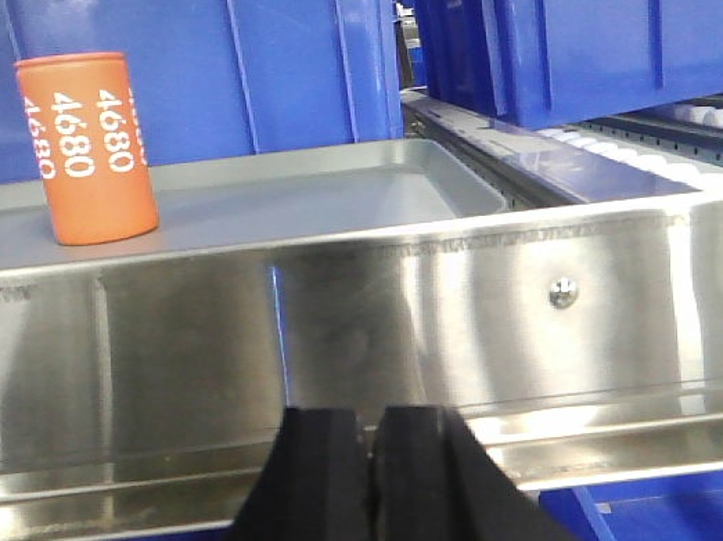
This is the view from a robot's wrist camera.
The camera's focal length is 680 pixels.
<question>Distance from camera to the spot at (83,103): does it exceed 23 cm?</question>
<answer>Yes</answer>
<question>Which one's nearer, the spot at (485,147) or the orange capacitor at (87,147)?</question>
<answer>The orange capacitor at (87,147)</answer>
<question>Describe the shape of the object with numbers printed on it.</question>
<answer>Roughly cylindrical, slightly tapered</answer>
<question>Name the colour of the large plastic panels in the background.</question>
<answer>Blue</answer>
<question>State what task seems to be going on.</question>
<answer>A gripper seems to be approaching a metal work surface, perhaps to pick up or having just placed the orange object marked 4680.</answer>
